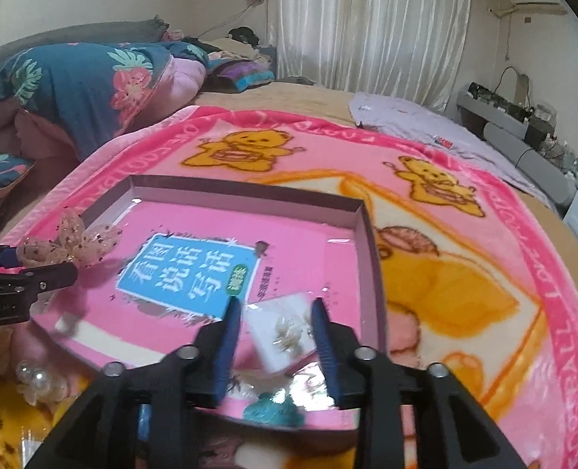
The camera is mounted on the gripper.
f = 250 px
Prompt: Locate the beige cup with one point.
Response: I can't tell, because I don't see any beige cup.

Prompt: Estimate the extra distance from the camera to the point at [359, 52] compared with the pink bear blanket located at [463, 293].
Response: Estimated 172.7 cm.

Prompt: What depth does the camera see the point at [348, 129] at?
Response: Maybe 57.1 cm.

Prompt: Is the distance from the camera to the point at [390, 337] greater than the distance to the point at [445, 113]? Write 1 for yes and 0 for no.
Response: 0

